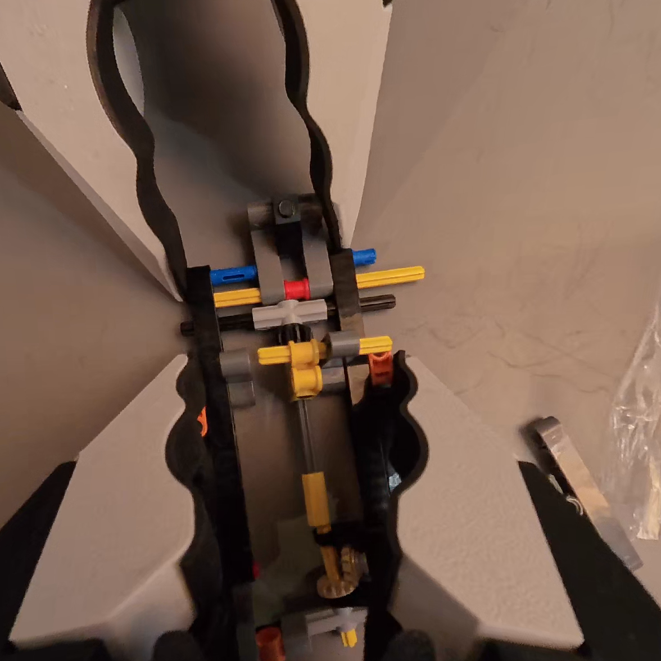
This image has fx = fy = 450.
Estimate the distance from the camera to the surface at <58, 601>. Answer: 5.6 centimeters.
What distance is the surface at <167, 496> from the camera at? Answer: 7.5 centimeters.
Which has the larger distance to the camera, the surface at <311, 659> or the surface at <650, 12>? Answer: The surface at <650, 12>.
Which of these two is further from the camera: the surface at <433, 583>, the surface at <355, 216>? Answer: The surface at <355, 216>.
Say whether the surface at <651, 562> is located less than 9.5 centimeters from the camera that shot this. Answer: No.
